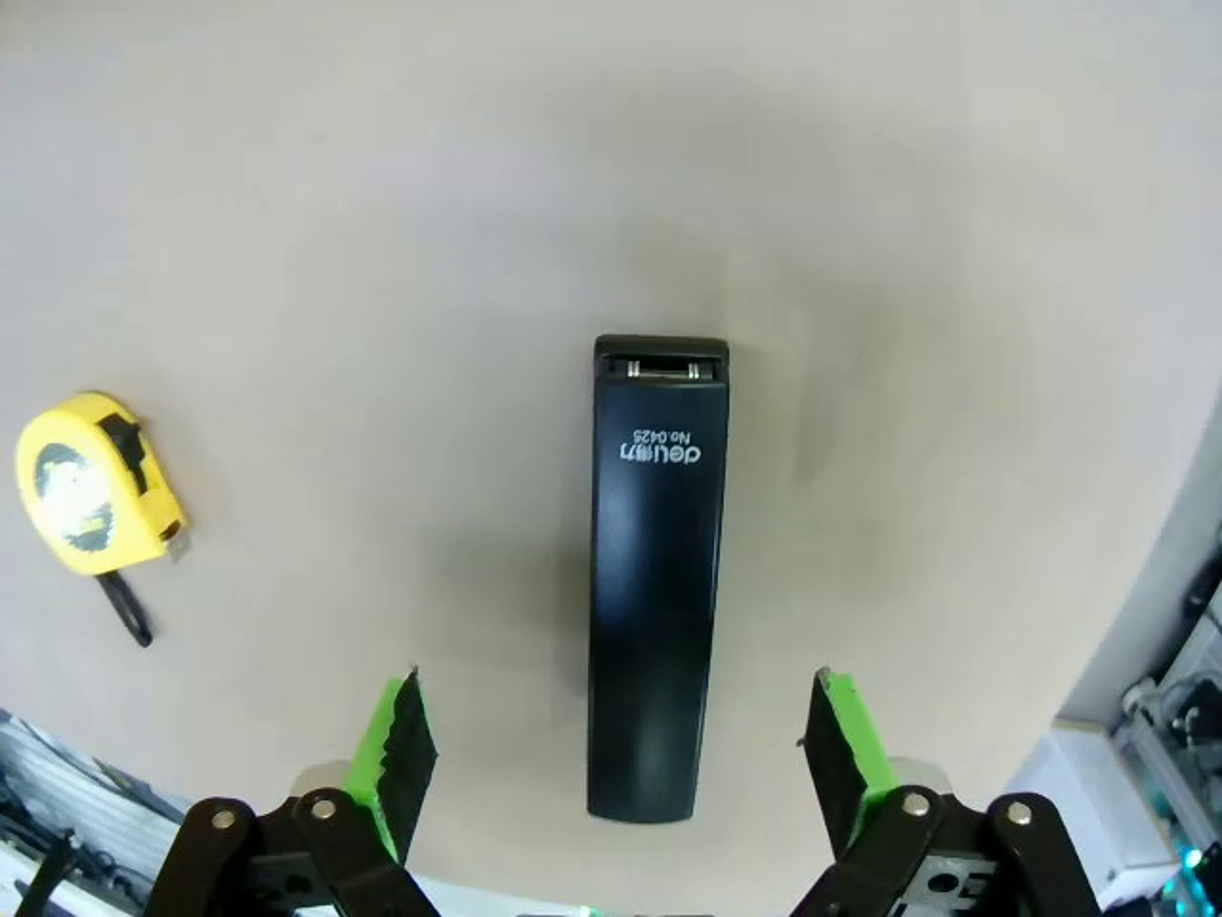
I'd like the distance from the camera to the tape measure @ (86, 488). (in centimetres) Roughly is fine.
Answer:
approximately 17 centimetres
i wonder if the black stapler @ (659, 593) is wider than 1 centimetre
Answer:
yes
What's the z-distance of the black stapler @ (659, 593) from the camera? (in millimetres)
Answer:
approximately 146 millimetres
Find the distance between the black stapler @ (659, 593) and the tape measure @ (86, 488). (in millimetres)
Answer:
approximately 176 millimetres
